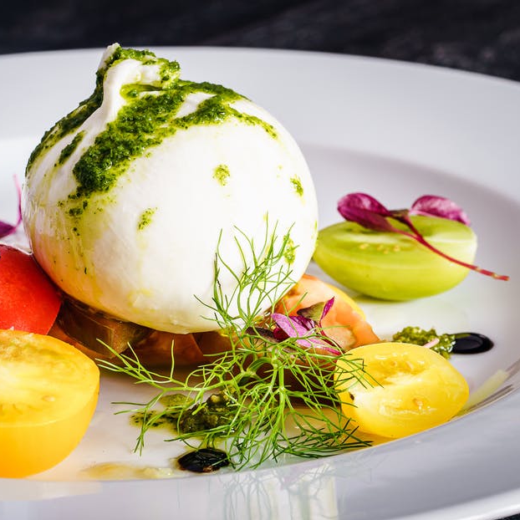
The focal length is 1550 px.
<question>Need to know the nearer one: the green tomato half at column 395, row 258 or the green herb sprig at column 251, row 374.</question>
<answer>Should be the green herb sprig.</answer>
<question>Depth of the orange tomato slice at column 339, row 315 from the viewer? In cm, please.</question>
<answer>I'd say 40 cm.</answer>
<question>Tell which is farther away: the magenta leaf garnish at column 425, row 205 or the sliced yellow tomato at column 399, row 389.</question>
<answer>Farther: the magenta leaf garnish</answer>
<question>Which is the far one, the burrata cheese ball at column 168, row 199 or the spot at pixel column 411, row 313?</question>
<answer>Farther: the spot at pixel column 411, row 313</answer>
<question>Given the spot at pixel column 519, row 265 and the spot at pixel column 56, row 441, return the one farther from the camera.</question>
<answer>The spot at pixel column 519, row 265 is the more distant one.</answer>
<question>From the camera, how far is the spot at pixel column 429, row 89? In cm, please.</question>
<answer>Estimated at 54 cm.</answer>
